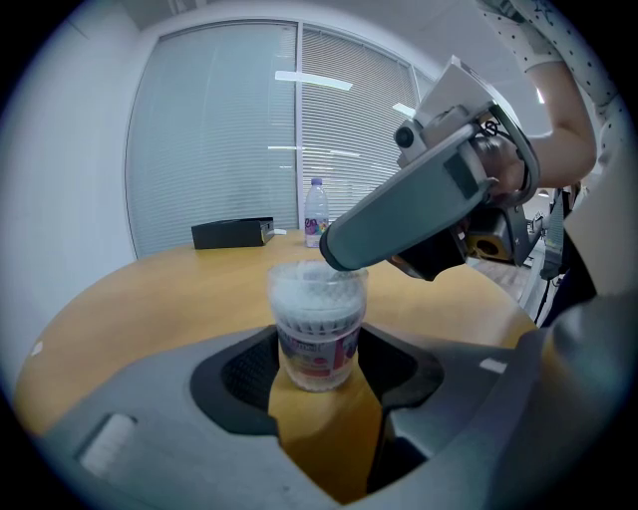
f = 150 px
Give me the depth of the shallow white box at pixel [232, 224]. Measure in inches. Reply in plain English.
The camera can't see the shallow white box from here.
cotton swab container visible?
Yes
